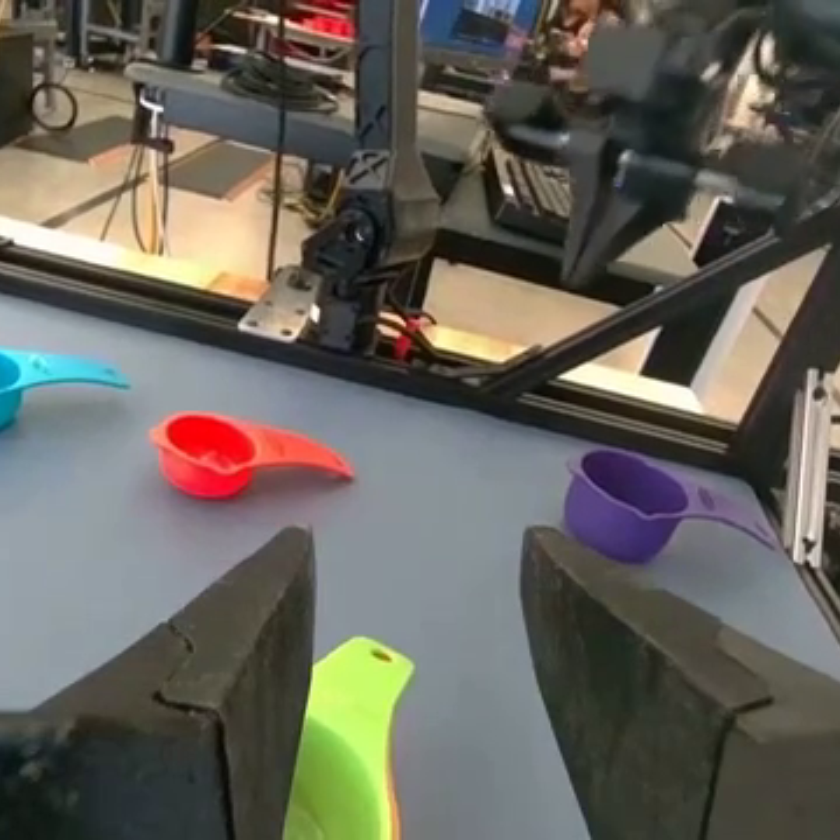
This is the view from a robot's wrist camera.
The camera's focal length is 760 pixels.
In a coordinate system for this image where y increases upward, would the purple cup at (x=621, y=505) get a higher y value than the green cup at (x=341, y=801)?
Yes.
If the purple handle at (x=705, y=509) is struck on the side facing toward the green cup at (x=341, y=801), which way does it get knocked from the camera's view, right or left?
Right.
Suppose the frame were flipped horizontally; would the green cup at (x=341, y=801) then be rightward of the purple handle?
Yes.
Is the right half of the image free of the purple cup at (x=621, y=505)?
No.
